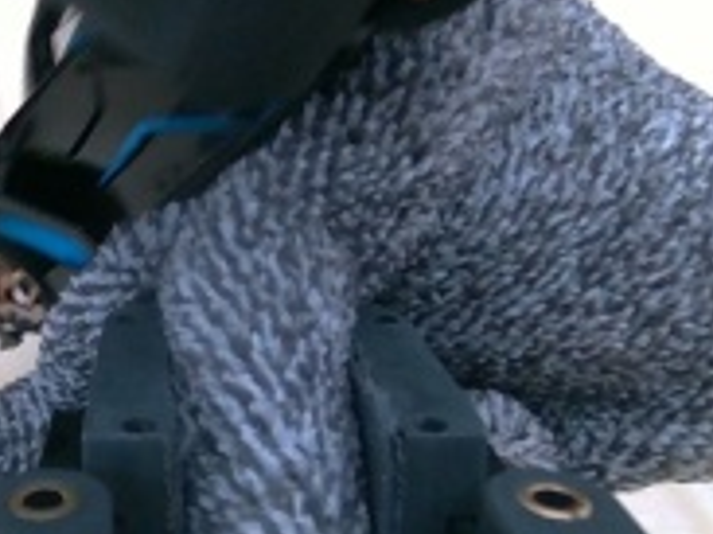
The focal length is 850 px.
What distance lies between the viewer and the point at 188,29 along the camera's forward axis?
62mm

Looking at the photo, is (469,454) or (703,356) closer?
(469,454)

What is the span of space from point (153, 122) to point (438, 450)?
51mm

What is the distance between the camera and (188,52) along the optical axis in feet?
0.209

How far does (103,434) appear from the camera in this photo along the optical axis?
70 millimetres

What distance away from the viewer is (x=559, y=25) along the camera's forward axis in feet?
0.329

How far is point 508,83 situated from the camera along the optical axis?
96 millimetres

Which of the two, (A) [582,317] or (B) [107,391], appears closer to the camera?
(B) [107,391]

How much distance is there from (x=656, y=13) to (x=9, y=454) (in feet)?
0.854

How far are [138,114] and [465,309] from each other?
0.044 meters

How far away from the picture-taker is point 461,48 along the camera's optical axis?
0.093 meters

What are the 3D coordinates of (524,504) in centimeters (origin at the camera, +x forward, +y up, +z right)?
(7.3, -2.0, 1.3)

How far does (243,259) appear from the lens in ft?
0.288

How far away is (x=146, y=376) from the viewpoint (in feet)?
0.262

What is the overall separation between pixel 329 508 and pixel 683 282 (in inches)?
1.95

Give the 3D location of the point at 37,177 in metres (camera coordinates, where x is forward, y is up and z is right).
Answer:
(0.098, 0.011, -0.039)

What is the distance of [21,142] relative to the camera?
0.359 feet

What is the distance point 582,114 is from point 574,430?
0.037 m

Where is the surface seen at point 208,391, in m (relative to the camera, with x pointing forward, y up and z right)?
(0.081, -0.012, -0.014)

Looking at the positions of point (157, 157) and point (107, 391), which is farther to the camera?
point (157, 157)
